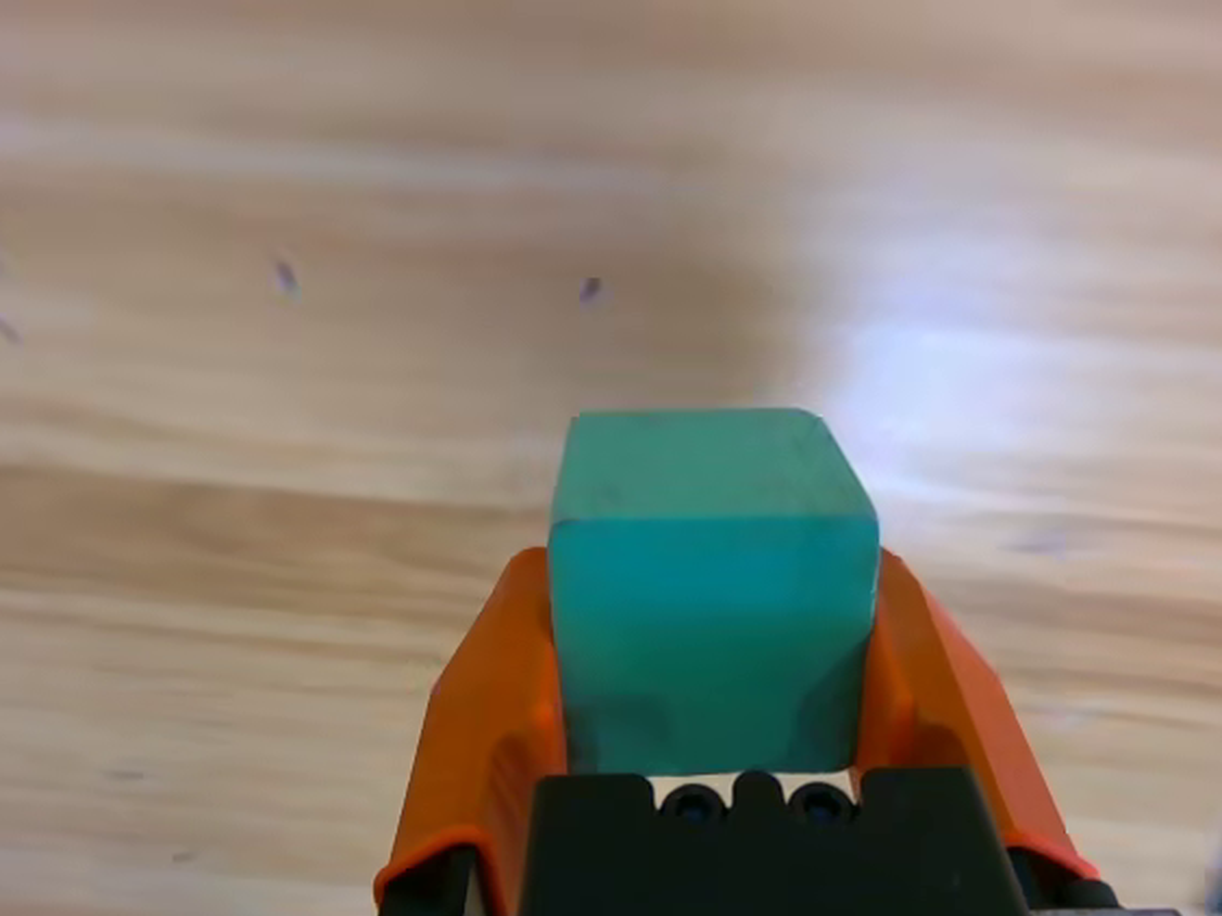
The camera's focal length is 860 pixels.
Query: Is the breadth of the green cube smaller than 0.09 m? Return a boolean.
Result: true
Query: For this image, determine the depth of the green cube. Answer in metres.
Result: Depth: 0.107 m.
